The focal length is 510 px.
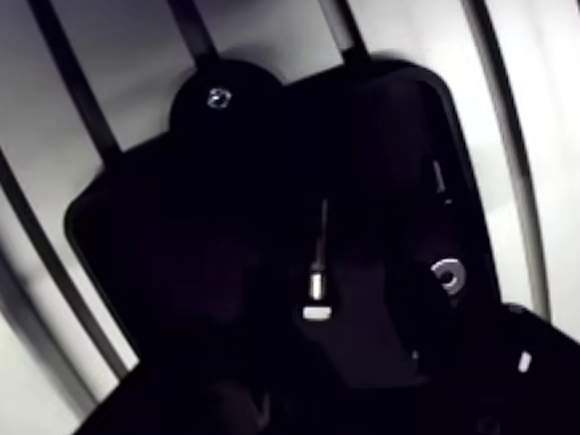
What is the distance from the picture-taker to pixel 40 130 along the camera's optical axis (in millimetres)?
185

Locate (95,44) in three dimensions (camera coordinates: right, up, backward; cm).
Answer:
(-7.2, 6.5, -17.3)

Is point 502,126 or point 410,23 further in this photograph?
point 502,126

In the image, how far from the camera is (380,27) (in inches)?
6.80

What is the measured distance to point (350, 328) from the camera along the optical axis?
21.2 cm

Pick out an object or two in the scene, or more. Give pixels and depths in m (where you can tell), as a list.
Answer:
- bolt (320, 248): 0.191 m
- ring-shaped washer (447, 278)
- small screw (218, 96): 0.172 m

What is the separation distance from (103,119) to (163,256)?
0.06 metres

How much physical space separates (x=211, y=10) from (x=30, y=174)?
0.10 metres

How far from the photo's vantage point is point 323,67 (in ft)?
0.59

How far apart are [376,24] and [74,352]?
0.20 metres

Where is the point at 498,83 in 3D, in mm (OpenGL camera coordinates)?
(84, 53, -188)

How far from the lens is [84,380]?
0.23 meters

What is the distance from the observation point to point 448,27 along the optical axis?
17.2 centimetres

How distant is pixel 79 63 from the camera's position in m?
0.18

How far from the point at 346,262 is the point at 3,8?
0.17m

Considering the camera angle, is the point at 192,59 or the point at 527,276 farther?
the point at 527,276

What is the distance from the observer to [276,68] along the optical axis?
0.18 m

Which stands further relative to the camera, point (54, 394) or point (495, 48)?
point (54, 394)
